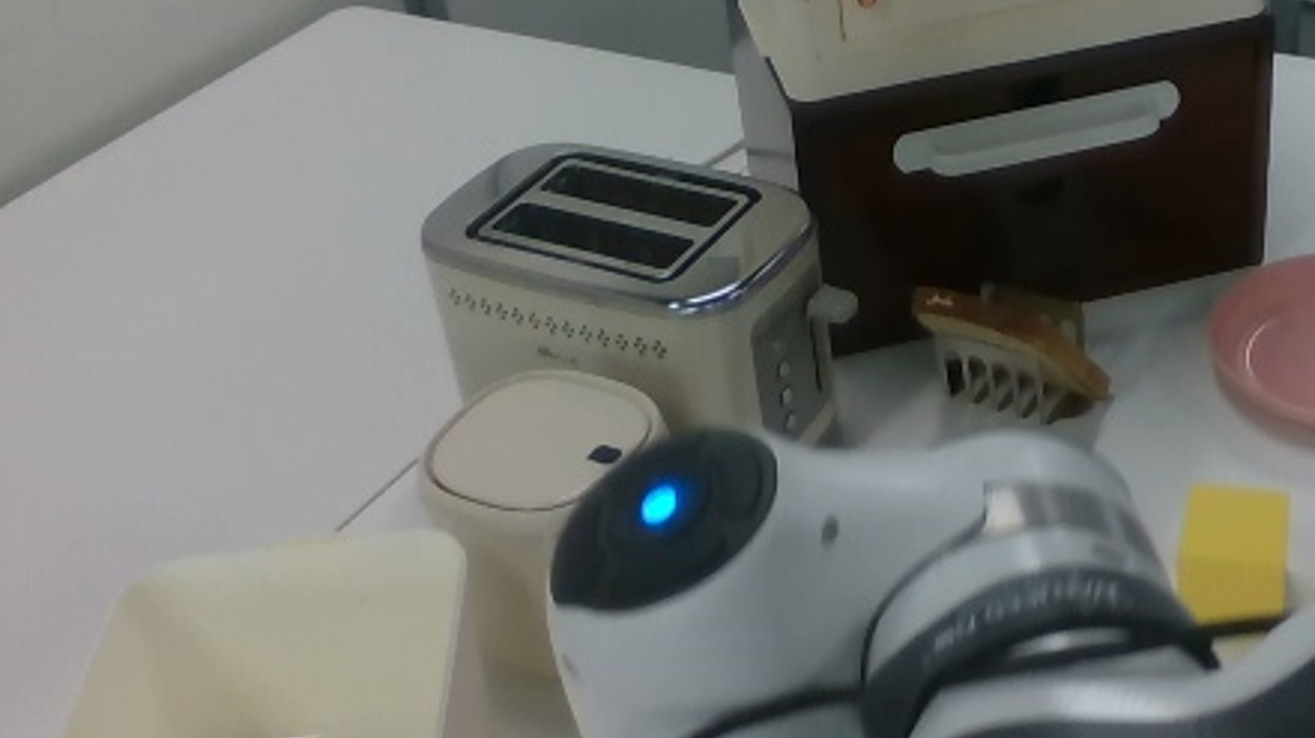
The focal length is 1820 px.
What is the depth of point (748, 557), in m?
0.48
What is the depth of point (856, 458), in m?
0.52
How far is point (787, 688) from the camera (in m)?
0.49
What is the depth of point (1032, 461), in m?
0.53
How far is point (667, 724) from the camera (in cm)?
48.5
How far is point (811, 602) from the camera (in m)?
0.49
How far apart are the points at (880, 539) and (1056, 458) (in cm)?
6.5
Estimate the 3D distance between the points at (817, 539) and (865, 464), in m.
0.03
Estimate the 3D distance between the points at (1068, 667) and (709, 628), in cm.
9.3
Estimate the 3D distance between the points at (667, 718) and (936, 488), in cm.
9.7
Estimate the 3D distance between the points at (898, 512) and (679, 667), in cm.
7.3
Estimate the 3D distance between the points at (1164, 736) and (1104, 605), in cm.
5.0
